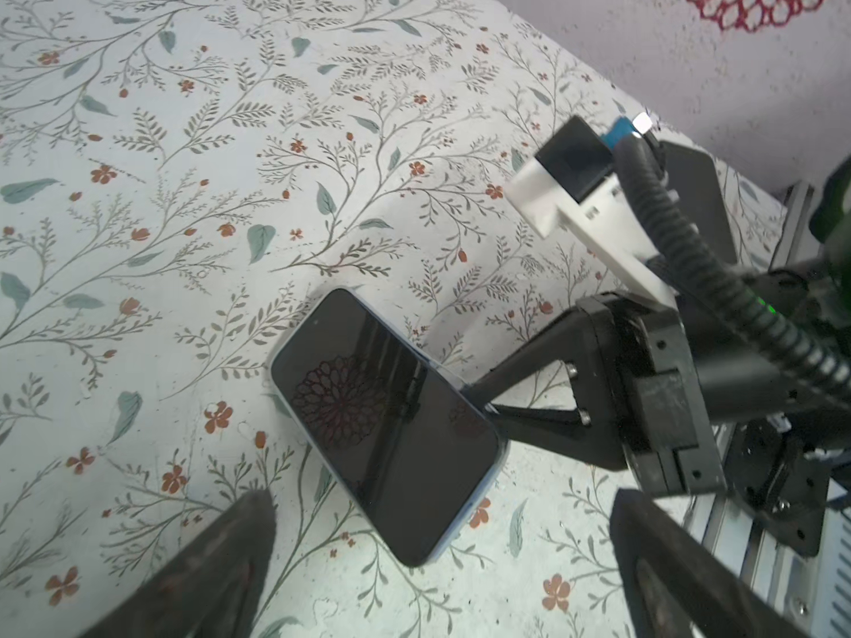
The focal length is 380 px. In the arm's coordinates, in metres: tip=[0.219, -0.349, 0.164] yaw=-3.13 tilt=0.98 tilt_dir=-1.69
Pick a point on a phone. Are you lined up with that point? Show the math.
Phone: at (412, 450)
Spot straight below the gripper: (396, 517)
Offset right in the picture ≈ 0.006 m
Offset up in the picture ≈ 0.027 m
Picture right, in the arm's axes = (cos(yaw), sin(yaw)) = (cos(-3.13), sin(-3.13)) = (-1.000, -0.012)
Picture up, in the arm's axes = (-sin(yaw), cos(yaw)) = (0.012, -1.000)
Move = offset right × picture right + offset up × picture up = 0.006 × (-1.000, -0.012) + 0.027 × (0.012, -1.000) = (-0.006, -0.027) m
Goal = tip + move = (0.219, -0.349) + (-0.006, -0.027) = (0.213, -0.376) m
Length of the move = √((-0.006)² + (-0.027)²) = 0.028 m
Lined up (within 0.02 m)? 0.028 ≥ 0.02, so no
